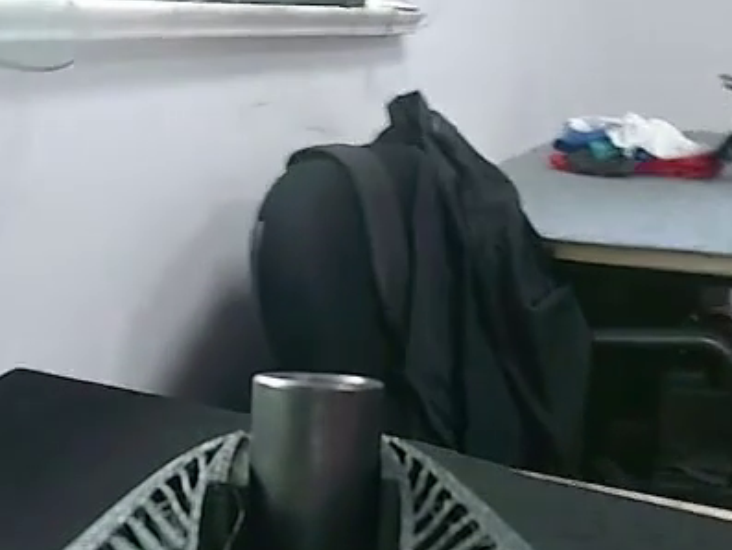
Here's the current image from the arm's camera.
Between pixel column 54, row 502 and pixel column 498, row 143, how much farther out is the latter?
A. 172.6 cm
B. 111.5 cm
B. 111.5 cm
Compute the norm of the vector from the upright sleeve at column 312, row 523 to pixel column 54, row 502.
A. 16.9 cm
B. 36.2 cm
B. 36.2 cm
Looking at this photo, what's the depth of pixel column 443, row 536?
A. 7.4 cm
B. 5.0 cm
C. 10.8 cm
C. 10.8 cm
Tell me the distance from the viewpoint to pixel column 360, row 202.
A. 73.6 cm
B. 51.2 cm
A. 73.6 cm
